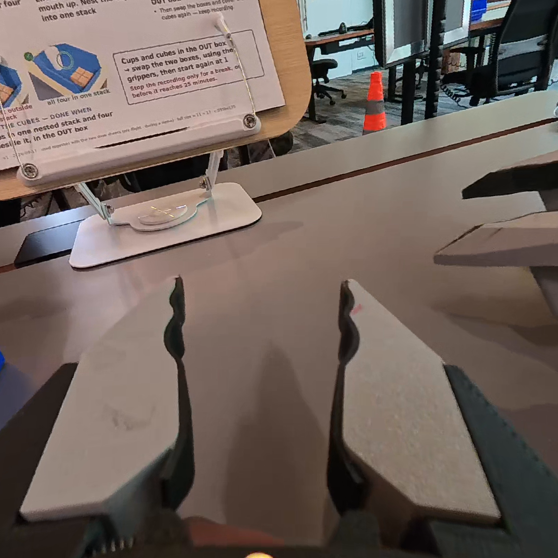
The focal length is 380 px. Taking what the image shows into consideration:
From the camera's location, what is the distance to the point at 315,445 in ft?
0.64

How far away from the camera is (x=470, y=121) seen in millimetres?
681

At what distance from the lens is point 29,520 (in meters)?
0.06

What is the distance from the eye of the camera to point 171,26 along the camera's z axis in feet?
1.14

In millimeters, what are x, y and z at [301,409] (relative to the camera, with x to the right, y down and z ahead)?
(12, 77, 214)

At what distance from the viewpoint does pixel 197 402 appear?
22.8cm

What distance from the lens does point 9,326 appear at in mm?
329

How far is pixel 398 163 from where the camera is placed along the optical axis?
0.56 meters

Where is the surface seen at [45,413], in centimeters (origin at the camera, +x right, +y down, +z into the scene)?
(-4.8, 2.8, 7.3)

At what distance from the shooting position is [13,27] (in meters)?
0.31

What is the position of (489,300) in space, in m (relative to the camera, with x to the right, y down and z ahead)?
(0.149, 0.018, 0.277)

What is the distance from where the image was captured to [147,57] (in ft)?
1.13
